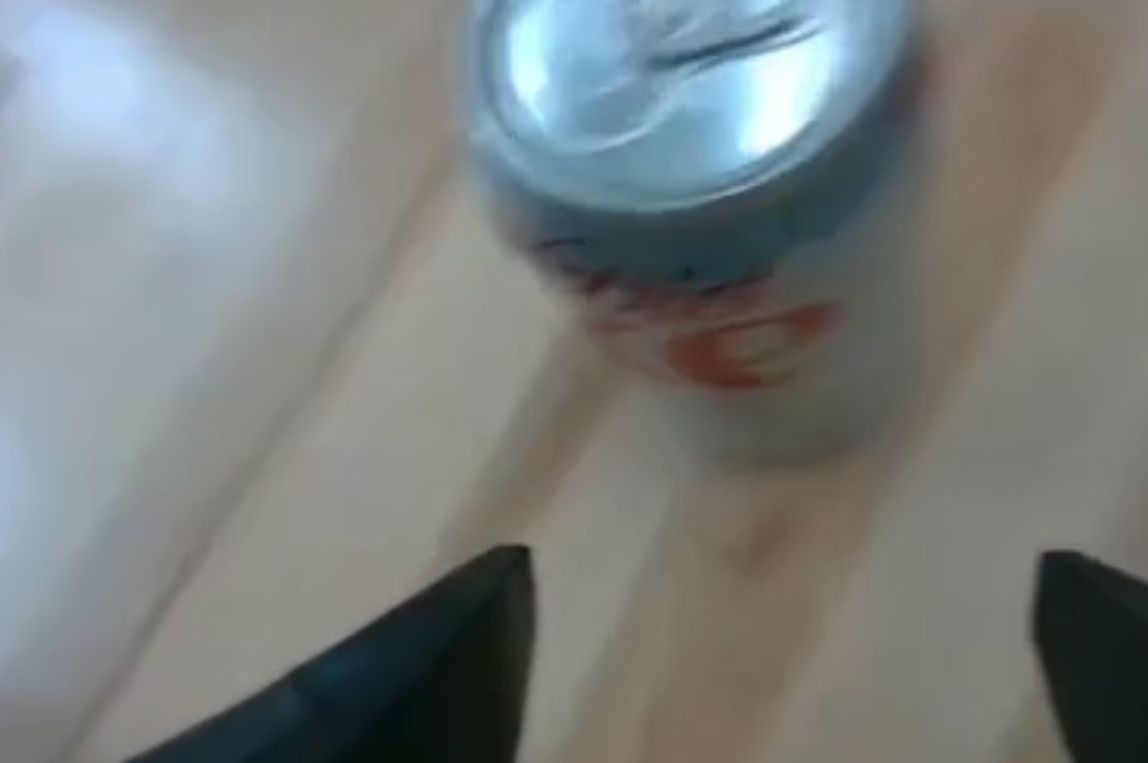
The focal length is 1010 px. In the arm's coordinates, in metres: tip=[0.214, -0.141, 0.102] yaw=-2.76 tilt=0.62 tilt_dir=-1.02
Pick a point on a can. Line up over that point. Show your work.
Can: at (687, 97)
Going straight down, the gripper lands at: (804, 634)
Offset right in the image: about -0.012 m
Offset up in the image: about 0.060 m
Image right, in the arm's axes = (cos(yaw), sin(yaw)) = (cos(-2.76), sin(-2.76)) = (-0.928, -0.372)
Image up, in the arm's axes = (-sin(yaw), cos(yaw)) = (0.372, -0.928)
Move = offset right * image right + offset up * image up = -0.012 * (-0.928, -0.372) + 0.060 * (0.372, -0.928) = (0.033, -0.051) m
Goal = tip + move = (0.214, -0.141) + (0.033, -0.051) = (0.247, -0.192) m
Distance to move = sqrt(0.033^2 + (-0.051)^2) = 0.061 m
Lined up already (within 0.02 m)? 0.061 >= 0.02, so no
